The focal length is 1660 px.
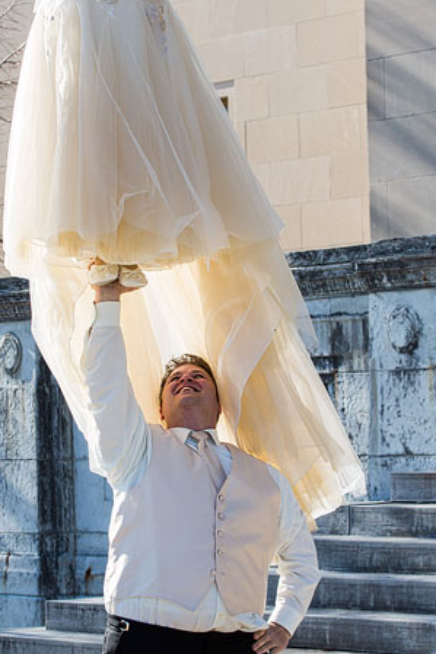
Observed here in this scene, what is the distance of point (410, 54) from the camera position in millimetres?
14015

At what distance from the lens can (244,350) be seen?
5.35m

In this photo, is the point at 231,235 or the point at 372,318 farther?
the point at 372,318

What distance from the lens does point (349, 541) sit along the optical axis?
933 centimetres

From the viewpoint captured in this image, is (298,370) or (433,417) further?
(433,417)

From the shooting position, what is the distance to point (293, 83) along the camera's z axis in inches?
656

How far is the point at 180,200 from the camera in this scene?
5.04 m

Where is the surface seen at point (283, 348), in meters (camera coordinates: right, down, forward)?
(0.22, 0.07, 5.46)

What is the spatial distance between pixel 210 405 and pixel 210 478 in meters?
0.26

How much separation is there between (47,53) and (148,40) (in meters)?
0.33

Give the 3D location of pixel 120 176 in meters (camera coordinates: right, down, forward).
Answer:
(-0.30, -0.45, 5.00)

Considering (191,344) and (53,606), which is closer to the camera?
(191,344)

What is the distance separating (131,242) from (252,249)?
1.69ft

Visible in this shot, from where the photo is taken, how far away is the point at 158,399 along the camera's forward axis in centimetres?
544

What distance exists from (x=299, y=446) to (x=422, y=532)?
4158 millimetres

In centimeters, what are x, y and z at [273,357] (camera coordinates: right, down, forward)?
(18, 10, 545)

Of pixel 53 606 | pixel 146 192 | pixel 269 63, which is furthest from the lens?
pixel 269 63

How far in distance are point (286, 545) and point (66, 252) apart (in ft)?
3.80

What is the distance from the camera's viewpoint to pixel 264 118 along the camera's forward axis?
55.4ft

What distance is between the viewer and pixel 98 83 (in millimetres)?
5043

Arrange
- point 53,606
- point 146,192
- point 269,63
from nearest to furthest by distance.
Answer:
point 146,192
point 53,606
point 269,63

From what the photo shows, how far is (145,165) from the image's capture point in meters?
5.00

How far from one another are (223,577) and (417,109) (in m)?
9.51
